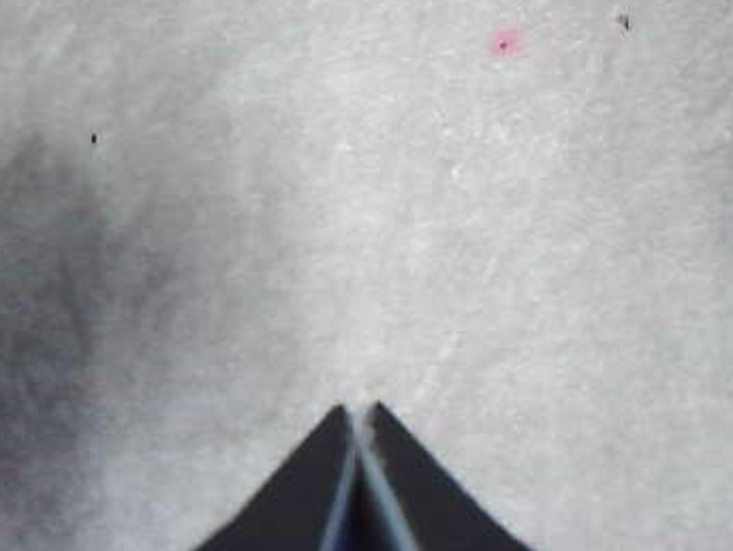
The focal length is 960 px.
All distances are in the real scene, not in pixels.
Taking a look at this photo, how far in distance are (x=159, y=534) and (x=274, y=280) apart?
0.091m

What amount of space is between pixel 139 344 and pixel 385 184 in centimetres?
10.4

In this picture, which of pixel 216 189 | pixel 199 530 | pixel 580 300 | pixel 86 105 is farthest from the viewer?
pixel 86 105

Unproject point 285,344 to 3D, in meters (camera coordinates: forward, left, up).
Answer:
(0.316, 0.027, -0.023)

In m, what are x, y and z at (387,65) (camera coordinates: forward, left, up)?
(0.322, -0.007, 0.071)

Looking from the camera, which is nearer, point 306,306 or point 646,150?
point 646,150

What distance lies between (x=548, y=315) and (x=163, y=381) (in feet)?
0.439

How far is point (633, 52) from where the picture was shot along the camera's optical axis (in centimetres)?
28.9

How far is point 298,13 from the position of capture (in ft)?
1.117

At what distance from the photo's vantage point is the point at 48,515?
33.6 cm

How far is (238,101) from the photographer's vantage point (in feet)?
1.125

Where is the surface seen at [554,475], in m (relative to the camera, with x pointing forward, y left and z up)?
(0.275, -0.053, -0.056)

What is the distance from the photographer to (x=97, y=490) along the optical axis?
1.087 feet

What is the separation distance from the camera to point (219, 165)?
13.40 inches

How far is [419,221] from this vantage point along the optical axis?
30.6 cm

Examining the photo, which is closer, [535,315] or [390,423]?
[390,423]

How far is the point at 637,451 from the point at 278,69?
0.577ft

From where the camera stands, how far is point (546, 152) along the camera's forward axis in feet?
0.965

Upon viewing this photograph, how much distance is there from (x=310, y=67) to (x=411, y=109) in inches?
1.69

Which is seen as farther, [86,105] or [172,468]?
[86,105]

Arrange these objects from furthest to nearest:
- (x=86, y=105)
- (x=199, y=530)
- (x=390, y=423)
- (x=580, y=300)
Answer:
1. (x=86, y=105)
2. (x=199, y=530)
3. (x=580, y=300)
4. (x=390, y=423)

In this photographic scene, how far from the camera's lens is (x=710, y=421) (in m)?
0.262

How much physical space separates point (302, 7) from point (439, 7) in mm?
52
